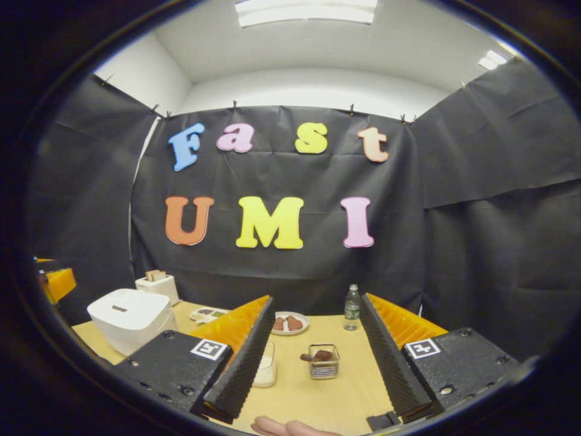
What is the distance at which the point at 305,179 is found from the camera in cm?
103.6

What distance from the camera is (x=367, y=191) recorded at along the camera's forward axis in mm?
986

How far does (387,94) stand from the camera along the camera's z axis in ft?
3.76

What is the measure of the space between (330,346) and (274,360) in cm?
18.8

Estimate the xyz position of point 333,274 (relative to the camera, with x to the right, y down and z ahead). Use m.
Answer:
(0.214, 0.330, 0.932)

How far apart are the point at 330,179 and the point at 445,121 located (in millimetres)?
822

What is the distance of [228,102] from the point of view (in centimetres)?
114.3

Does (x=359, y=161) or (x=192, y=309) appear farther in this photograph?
(x=359, y=161)

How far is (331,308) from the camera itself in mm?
909

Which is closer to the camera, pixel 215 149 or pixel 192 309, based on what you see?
pixel 192 309

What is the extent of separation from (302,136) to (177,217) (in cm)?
90.1

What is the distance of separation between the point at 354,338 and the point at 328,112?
1391 millimetres

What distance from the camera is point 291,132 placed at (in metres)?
1.06

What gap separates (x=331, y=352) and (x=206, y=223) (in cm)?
90.2

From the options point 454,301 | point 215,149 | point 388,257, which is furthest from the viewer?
point 215,149

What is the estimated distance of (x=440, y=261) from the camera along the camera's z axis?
75.6 centimetres

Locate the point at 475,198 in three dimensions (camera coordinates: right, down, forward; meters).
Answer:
(0.819, -0.107, 0.555)

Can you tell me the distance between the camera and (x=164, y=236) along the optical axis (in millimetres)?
935

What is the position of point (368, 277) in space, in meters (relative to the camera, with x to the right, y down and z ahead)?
(0.409, 0.364, 0.923)

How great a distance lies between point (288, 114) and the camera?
1072mm

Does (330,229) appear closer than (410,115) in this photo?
Yes

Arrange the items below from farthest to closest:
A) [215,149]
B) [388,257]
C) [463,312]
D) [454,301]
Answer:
[215,149] > [388,257] > [454,301] > [463,312]

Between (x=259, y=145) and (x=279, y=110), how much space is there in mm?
319
